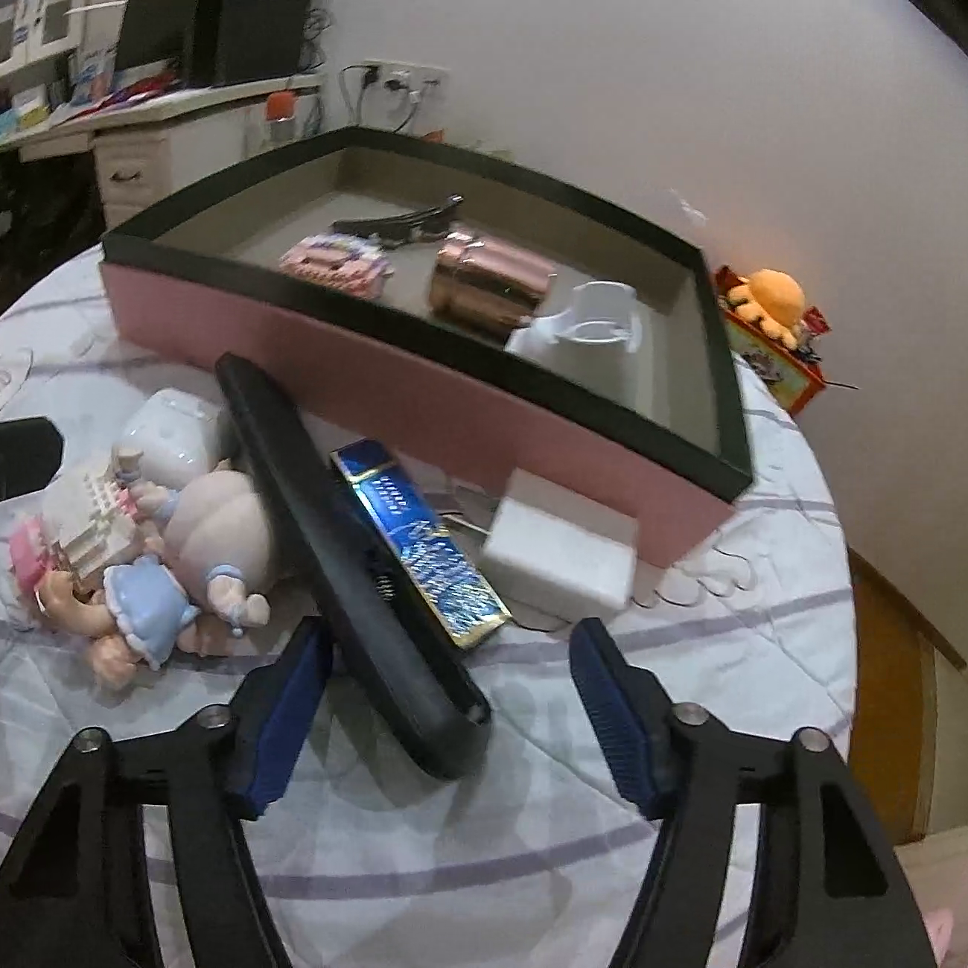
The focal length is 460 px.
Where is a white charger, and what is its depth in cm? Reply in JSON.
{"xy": [558, 555], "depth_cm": 14.1}
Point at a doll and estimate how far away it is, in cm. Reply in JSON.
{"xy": [212, 536], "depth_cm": 10.8}
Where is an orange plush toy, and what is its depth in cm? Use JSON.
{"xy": [774, 294], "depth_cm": 69.5}
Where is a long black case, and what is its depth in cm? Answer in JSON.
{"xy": [354, 559], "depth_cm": 11.1}
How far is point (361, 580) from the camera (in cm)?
10.8
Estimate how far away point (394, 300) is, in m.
0.219
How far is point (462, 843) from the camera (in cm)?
10.4
